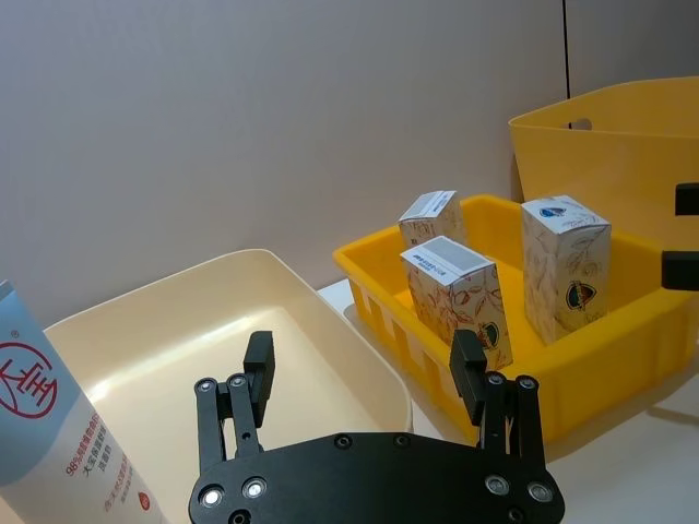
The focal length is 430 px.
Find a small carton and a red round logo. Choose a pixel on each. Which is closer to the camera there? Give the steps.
Small carton: at (566, 239), depth ≈ 26.5 cm
Red round logo: at (27, 382), depth ≈ 19.5 cm
Comparison: 19.5 < 26.5
Closer: red round logo
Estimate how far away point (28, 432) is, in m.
0.183
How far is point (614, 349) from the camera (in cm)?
22.7
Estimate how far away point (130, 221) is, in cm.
42.1
